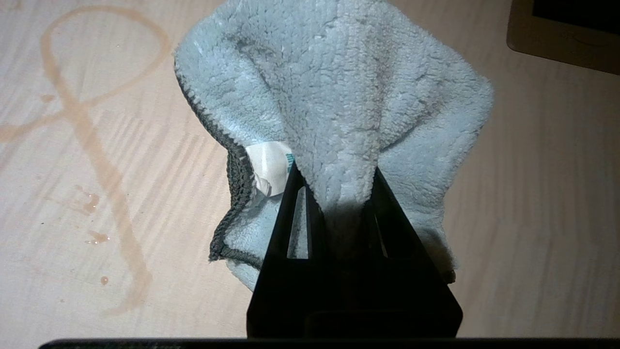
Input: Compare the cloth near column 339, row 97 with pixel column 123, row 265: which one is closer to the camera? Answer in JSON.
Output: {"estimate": "cloth near column 339, row 97"}
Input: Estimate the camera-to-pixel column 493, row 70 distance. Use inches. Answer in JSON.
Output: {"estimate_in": 10.7}
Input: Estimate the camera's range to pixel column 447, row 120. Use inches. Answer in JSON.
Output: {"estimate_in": 5.4}
